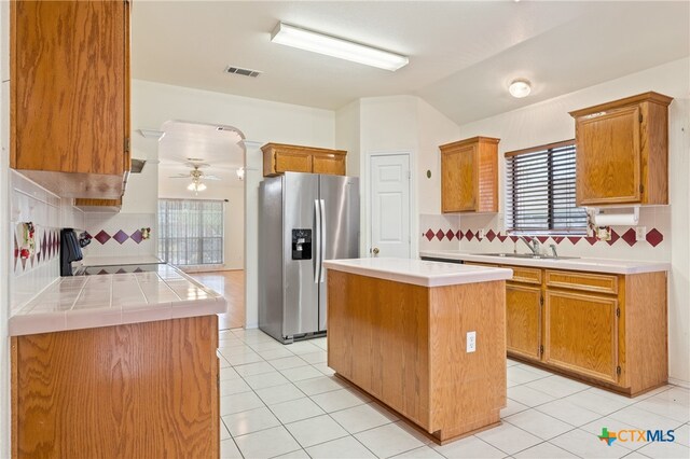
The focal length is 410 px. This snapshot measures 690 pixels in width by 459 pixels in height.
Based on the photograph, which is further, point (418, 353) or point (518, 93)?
point (518, 93)

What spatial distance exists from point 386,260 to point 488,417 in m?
1.31

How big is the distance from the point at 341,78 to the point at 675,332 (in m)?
3.60

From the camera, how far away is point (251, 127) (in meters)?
4.86

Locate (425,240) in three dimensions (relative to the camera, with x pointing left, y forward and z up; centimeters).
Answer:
(-94, 481, -13)

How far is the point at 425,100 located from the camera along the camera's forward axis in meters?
4.78

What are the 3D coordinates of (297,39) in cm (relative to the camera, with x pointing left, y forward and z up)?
(38, 324, 151)

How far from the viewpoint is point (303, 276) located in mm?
4410

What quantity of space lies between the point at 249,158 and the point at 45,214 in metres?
2.96

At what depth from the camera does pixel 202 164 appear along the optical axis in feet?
28.1

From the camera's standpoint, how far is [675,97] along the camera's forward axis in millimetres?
3070

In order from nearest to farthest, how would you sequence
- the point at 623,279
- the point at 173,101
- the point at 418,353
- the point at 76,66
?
1. the point at 76,66
2. the point at 418,353
3. the point at 623,279
4. the point at 173,101

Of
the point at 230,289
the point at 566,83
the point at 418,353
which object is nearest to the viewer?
the point at 418,353

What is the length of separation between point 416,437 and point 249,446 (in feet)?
2.99

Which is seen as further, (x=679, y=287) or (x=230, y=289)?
(x=230, y=289)

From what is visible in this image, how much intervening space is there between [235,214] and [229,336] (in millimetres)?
7722

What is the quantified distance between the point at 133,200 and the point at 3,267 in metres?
3.43

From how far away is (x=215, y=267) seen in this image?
11.6 meters

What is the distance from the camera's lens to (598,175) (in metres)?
3.24

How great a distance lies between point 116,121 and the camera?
141 cm

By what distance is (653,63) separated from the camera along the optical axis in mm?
3166

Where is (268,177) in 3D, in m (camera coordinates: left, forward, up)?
(0.89, 4.80, 0.61)

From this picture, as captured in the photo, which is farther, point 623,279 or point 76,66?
point 623,279
